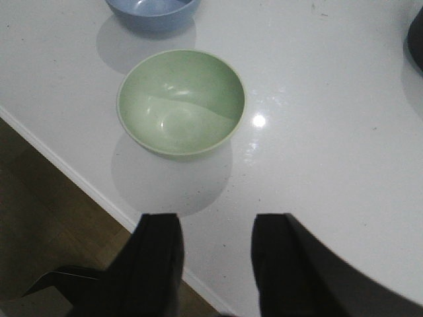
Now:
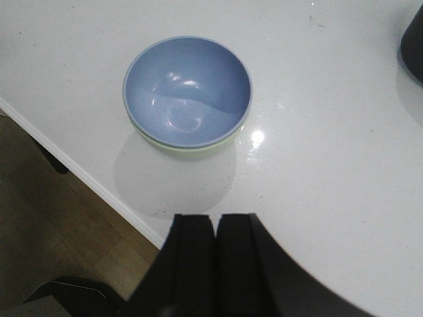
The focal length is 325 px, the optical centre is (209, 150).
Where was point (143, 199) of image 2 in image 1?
[137, 202]
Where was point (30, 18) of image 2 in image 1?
[19, 10]
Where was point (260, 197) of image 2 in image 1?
[258, 199]
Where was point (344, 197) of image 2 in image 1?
[345, 199]
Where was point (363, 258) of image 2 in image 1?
[364, 263]
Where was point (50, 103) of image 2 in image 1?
[40, 101]
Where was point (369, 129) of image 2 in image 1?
[372, 126]
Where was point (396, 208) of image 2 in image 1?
[398, 210]
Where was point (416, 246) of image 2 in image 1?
[418, 250]
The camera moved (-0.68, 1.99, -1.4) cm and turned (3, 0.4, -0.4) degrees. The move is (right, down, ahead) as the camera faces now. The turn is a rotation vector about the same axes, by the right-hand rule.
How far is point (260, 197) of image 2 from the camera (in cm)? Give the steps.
Match in image 1: (258, 199)
Lens distortion: small
Corrected for the turn = (258, 199) rotated by (-3, -0.4, 0.4) degrees = (256, 217)
Parallax in y = 217 - 197 = 20 px
Pixels from centre = 217 - 150 = 67 px
Depth = (focal length * move down - pixels from centre * move ahead) / parallax = (325 * 1.99 - 67 * (-1.4)) / 20 = (646.75 - (-93.8)) / 20 = 740.55 / 20 = 37.0 cm
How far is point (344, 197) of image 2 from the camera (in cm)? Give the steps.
Match in image 1: (345, 199)
Lens distortion: small
Corrected for the turn = (345, 199) rotated by (-3, -0.4, 0.4) degrees = (343, 217)
Parallax in y = 217 - 197 = 20 px
Pixels from centre = 217 - 150 = 67 px
Depth = (focal length * move down - pixels from centre * move ahead) / parallax = (325 * 1.99 - 67 * (-1.4)) / 20 = (646.75 - (-93.8)) / 20 = 740.55 / 20 = 37.0 cm
